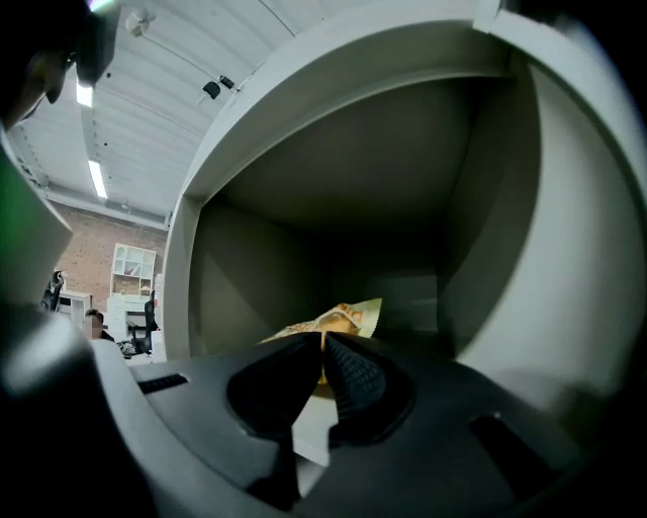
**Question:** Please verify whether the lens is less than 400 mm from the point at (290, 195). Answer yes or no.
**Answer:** yes

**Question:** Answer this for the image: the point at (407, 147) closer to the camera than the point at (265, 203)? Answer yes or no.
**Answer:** yes

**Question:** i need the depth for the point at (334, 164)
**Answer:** 128 mm

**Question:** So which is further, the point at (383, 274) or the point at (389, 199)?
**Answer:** the point at (383, 274)

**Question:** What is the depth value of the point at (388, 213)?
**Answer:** 230 mm

